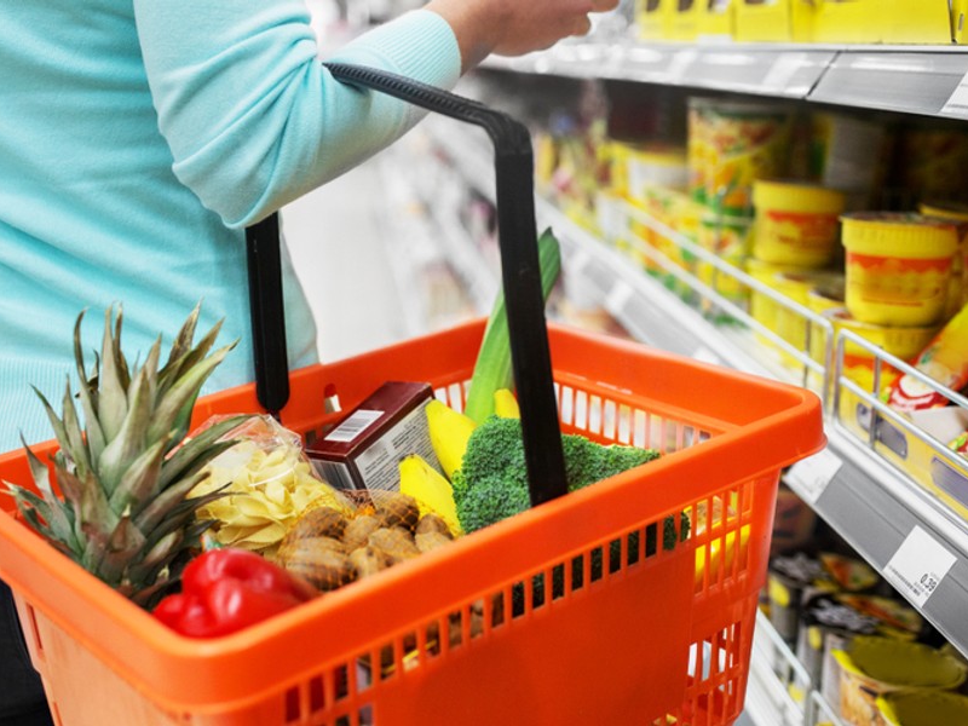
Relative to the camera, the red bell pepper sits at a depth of 75 cm.
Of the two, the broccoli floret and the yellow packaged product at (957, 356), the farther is the yellow packaged product.
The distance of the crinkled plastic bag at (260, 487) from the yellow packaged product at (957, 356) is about 56 cm.
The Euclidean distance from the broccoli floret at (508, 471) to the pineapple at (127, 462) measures 23 cm.
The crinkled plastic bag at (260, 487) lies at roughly 94 cm from the camera.
